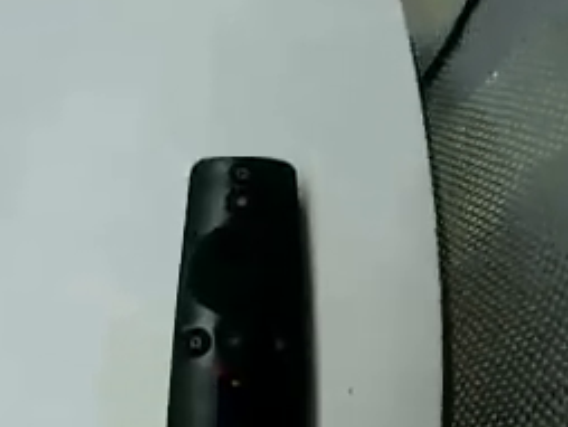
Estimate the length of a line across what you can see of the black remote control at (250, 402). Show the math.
Physical size ≈ 3.6 cm
Opposite edges: (168, 402), (311, 402)
Apparent size = 311 − 168 = 143 px
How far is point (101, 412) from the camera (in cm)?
13.2
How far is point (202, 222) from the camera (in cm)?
13.2
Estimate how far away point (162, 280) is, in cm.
15.4
